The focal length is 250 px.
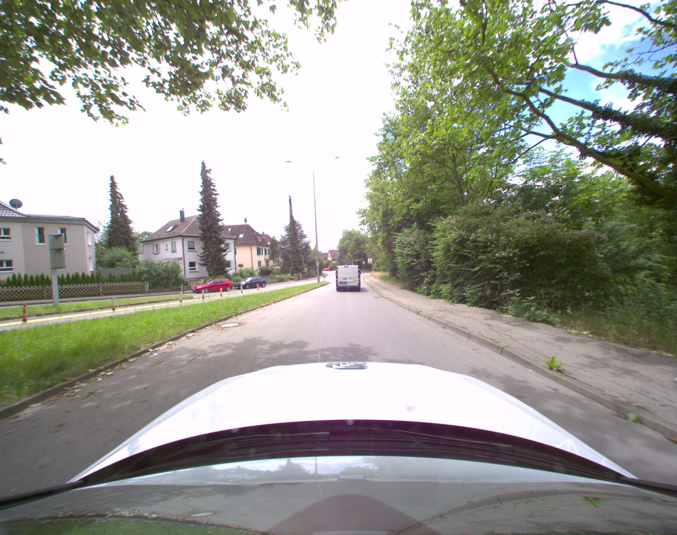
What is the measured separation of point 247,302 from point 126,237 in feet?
117

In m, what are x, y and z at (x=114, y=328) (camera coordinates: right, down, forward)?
(-4.99, 1.35, 5.52)

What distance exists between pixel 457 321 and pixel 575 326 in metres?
2.30

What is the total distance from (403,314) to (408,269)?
907 cm

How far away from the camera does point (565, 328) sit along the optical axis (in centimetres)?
531

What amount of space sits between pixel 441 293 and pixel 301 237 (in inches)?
2238

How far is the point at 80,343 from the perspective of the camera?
4.82 metres

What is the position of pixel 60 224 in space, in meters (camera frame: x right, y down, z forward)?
(-27.72, -4.06, 24.85)

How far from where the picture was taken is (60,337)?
5.16 meters

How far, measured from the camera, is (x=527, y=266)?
24.6 feet

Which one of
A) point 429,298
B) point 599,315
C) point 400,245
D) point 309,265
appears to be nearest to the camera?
point 599,315

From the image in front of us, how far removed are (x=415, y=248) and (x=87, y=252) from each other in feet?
109

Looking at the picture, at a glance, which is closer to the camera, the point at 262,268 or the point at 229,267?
the point at 229,267

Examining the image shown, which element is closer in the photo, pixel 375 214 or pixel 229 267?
pixel 375 214

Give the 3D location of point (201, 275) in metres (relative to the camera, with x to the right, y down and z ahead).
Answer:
(-19.99, 1.39, 35.71)

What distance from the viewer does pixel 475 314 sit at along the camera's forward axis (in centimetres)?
726

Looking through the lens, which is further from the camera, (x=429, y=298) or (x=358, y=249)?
(x=358, y=249)

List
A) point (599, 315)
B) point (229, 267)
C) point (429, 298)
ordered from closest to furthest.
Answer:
point (599, 315)
point (429, 298)
point (229, 267)

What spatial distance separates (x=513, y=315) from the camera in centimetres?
672

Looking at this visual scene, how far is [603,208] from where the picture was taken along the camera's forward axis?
11.1 m

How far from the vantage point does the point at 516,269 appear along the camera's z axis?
778 cm

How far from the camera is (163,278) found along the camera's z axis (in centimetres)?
2779

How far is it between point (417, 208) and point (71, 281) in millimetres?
30196
